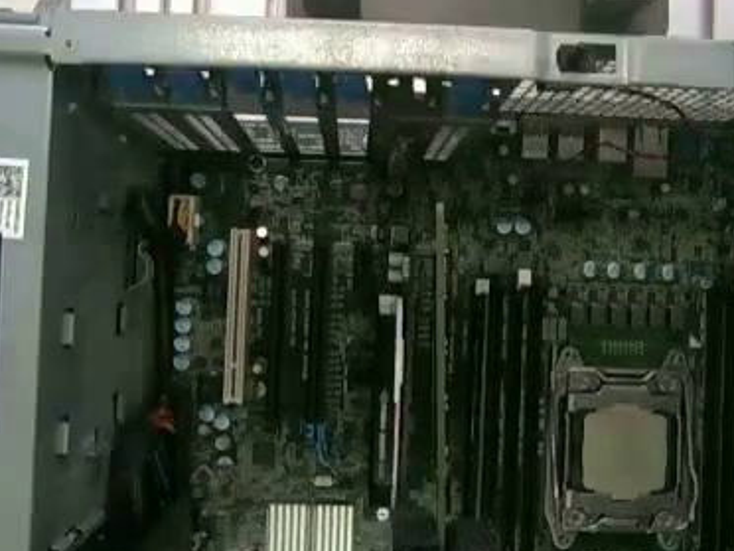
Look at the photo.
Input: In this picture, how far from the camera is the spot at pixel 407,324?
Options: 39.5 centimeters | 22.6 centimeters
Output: 39.5 centimeters
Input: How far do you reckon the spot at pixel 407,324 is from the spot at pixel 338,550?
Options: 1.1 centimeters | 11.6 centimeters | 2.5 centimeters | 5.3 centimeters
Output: 11.6 centimeters
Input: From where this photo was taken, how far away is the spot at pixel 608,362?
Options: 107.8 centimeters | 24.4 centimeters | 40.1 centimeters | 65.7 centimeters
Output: 40.1 centimeters
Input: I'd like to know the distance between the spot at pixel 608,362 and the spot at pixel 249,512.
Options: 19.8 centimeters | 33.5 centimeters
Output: 19.8 centimeters
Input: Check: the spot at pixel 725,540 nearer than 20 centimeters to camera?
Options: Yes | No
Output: No
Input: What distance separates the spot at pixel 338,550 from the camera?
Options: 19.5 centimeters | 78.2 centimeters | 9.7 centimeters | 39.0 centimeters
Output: 39.0 centimeters
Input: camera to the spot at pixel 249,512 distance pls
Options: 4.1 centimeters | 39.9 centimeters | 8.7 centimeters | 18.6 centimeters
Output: 39.9 centimeters
